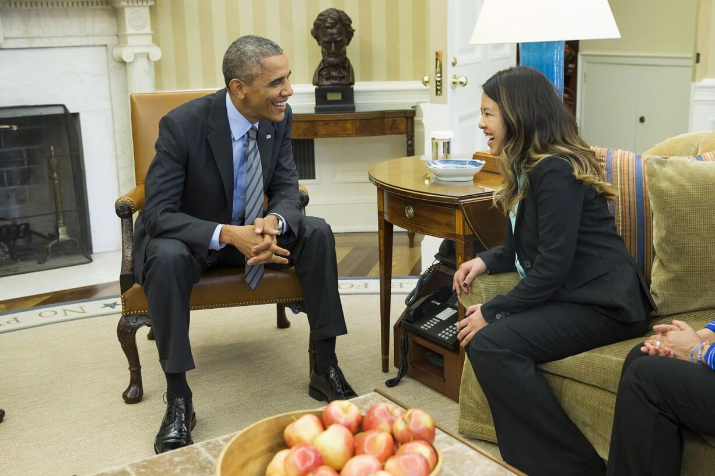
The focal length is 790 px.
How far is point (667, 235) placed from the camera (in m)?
2.05

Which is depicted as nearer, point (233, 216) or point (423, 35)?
point (233, 216)

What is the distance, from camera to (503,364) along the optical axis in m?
1.96

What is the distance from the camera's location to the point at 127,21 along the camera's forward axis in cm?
431

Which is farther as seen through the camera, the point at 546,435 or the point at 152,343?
the point at 152,343

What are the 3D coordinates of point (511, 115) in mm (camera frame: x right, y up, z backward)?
(390, 312, -2004)

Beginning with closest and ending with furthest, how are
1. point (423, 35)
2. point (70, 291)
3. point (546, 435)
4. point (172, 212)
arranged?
point (546, 435) → point (172, 212) → point (70, 291) → point (423, 35)

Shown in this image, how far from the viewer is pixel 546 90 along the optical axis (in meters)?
2.01

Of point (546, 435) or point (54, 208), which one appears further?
point (54, 208)

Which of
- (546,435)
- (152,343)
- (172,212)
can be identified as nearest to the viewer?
(546,435)

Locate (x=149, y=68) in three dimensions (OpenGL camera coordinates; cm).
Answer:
(-117, 95, -443)

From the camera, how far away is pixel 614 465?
1.73 metres

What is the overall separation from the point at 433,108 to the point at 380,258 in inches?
42.6

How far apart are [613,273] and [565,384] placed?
1.00 feet

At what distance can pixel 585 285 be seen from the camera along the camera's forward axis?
200 cm

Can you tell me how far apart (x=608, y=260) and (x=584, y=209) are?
0.47 ft

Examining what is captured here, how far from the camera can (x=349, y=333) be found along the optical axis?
3180 millimetres

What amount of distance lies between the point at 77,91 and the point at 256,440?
354cm

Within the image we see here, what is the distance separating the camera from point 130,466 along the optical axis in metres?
1.46

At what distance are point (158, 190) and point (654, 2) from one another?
4365 mm

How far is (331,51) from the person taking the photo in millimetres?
4406

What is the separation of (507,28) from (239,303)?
3.90ft

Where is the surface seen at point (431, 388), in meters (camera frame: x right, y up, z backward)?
(0.25, -0.50, -2.64)
